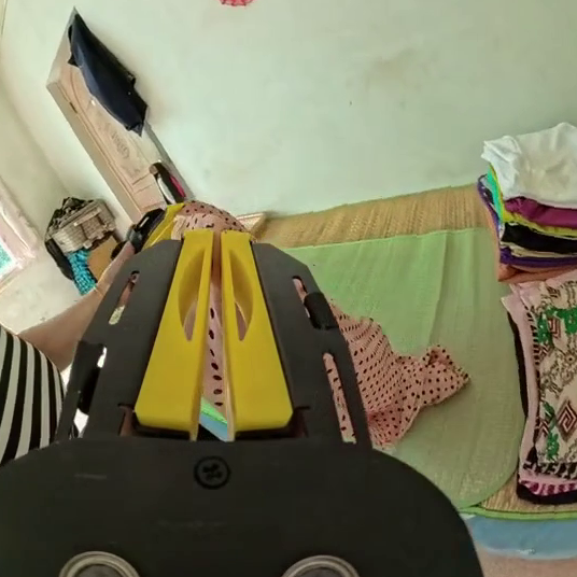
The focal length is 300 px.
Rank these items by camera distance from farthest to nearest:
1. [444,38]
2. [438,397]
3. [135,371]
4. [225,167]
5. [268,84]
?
[225,167] > [268,84] > [444,38] > [438,397] > [135,371]

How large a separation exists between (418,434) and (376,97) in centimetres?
101.3

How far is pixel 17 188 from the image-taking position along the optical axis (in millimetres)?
2258

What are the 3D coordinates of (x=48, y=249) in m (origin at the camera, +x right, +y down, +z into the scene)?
(-2.541, -0.348, 2.510)

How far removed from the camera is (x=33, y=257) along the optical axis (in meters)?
2.506

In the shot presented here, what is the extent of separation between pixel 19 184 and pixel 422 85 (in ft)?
12.247

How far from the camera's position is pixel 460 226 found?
874mm

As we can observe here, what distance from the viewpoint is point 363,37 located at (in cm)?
78.5

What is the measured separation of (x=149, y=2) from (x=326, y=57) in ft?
3.064

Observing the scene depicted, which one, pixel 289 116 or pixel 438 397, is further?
pixel 289 116

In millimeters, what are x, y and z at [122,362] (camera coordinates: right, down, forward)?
(-39, 19, 65)

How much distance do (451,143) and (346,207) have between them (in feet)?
1.708

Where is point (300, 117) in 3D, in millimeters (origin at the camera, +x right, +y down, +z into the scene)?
(77, -683, 1106)

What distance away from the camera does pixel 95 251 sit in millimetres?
2471

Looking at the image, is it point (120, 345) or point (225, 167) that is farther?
point (225, 167)

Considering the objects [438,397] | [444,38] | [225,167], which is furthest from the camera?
[225,167]

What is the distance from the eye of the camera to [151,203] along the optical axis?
2.184 meters

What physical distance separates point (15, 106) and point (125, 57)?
2.478 metres

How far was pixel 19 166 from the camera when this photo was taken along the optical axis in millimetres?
2230

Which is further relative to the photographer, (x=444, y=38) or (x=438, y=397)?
(x=444, y=38)

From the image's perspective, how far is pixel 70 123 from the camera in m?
1.824

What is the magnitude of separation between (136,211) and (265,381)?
2771 millimetres

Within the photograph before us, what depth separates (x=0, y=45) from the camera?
1415 mm
